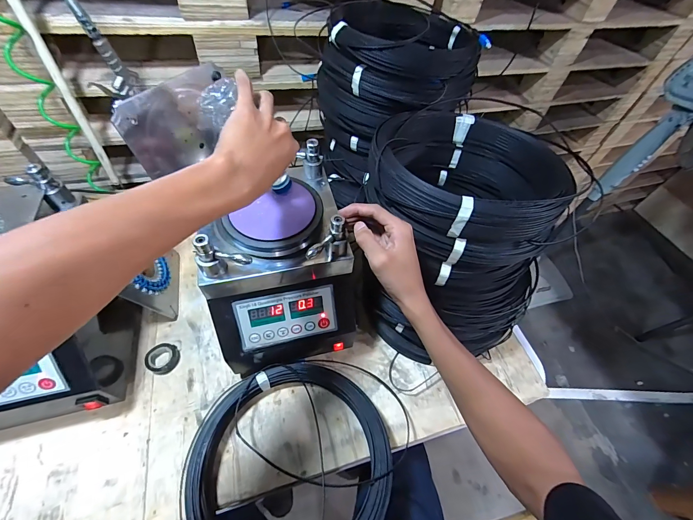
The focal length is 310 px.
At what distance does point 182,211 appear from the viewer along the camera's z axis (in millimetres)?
247

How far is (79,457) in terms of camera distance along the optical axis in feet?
1.61

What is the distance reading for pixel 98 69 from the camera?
724mm

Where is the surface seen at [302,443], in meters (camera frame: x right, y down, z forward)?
(-0.074, 0.309, 0.524)

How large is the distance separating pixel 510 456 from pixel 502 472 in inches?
1.32

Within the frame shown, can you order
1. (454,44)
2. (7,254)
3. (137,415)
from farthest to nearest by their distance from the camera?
(454,44) → (137,415) → (7,254)

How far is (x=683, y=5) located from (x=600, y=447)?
160.0 cm

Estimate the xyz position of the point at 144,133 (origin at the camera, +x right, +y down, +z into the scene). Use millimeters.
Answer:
(-254, -159, 392)

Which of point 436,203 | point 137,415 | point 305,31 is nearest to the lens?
point 436,203

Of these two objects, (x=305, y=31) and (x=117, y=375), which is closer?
(x=117, y=375)

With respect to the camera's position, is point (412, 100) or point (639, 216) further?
point (639, 216)

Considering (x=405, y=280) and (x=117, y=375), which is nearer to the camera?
(x=405, y=280)

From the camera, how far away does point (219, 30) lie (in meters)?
0.70

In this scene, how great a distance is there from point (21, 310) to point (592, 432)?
182.8 centimetres

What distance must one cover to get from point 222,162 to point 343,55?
1.320 feet

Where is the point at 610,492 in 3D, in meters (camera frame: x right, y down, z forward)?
(1.021, 0.899, 1.203)

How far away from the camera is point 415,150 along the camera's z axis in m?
0.57

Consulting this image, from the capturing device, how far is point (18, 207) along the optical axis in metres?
0.43

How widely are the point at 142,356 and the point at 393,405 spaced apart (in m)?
0.48

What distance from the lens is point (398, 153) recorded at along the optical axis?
57.3 centimetres

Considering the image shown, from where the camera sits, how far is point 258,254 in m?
0.45

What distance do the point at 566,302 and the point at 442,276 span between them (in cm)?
160.6

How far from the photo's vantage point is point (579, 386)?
145.4 cm
